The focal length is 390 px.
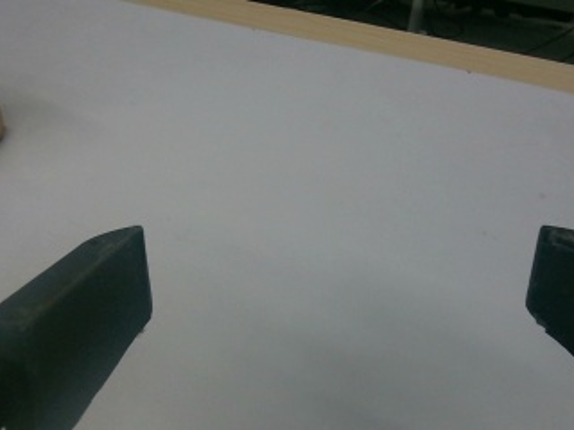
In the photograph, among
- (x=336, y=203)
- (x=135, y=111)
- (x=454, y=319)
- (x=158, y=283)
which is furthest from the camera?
(x=135, y=111)

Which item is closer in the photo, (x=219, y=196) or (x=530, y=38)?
(x=219, y=196)

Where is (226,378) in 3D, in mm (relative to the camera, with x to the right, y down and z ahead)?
(-26, 71, 169)

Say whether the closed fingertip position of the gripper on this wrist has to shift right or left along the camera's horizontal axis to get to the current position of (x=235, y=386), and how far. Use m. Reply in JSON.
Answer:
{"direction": "left", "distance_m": 0.034}

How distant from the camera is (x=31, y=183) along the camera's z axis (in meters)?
0.253

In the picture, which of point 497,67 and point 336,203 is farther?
point 497,67

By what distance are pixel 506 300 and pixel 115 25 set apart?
0.420 m

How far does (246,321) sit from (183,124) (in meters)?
0.162

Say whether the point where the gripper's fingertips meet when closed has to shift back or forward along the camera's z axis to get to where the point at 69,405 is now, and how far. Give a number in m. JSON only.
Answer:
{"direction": "back", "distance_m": 0.048}

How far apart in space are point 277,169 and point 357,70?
0.133 meters

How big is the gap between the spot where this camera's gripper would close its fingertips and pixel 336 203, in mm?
119

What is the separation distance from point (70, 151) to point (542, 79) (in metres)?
0.388

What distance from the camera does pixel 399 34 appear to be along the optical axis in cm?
40.0

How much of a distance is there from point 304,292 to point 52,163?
7.62 inches

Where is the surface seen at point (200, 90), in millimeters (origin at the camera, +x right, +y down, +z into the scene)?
(-69, -100, 313)

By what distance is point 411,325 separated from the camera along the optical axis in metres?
0.179

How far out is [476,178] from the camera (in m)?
0.236

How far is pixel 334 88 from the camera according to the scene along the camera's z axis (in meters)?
0.306

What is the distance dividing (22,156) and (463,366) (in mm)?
296

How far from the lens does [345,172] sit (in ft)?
0.804

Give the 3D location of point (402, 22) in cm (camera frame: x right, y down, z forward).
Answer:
(51.7, -86.0, 171.3)

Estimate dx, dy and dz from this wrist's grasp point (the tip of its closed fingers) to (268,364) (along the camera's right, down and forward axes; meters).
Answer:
(-0.021, 0.060, 0.060)

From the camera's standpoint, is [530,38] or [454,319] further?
[530,38]

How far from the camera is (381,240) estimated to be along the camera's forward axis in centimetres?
21.0

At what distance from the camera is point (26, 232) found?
22.7 centimetres

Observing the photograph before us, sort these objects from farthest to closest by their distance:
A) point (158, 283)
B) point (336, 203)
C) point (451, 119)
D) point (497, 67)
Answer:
point (497, 67) → point (451, 119) → point (336, 203) → point (158, 283)

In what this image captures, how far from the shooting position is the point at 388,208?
225 millimetres
